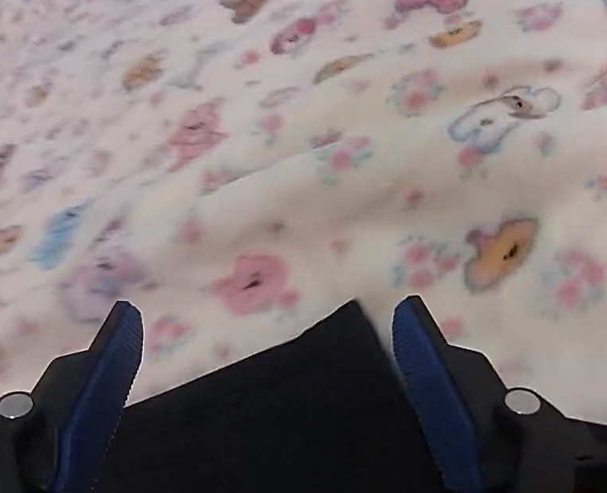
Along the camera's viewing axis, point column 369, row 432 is 5.1 inches out.
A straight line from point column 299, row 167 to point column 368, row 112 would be 1.4 inches long.
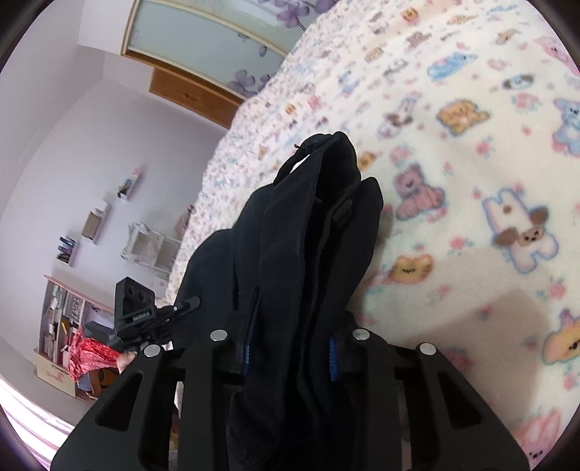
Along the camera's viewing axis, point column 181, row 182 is 102.9 inches out.
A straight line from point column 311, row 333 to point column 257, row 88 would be 98.3 inches long.
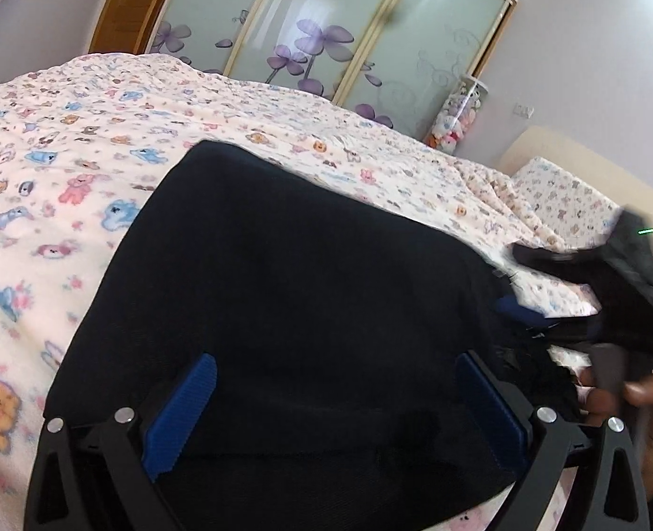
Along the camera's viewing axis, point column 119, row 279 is 4.1 inches out.
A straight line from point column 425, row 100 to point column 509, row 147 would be 33.2 inches long.
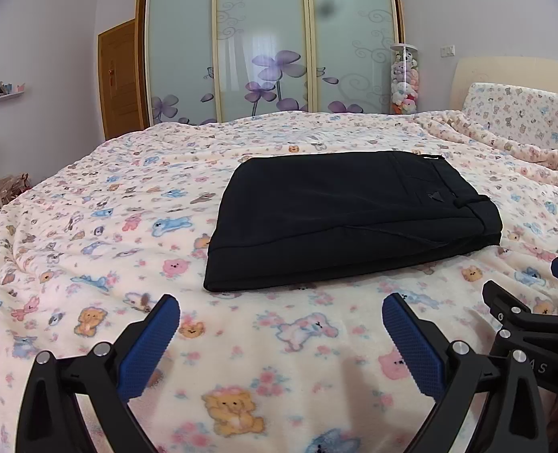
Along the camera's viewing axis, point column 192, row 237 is 10.0 inches out.
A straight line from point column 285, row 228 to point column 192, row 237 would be 4.2 inches long.
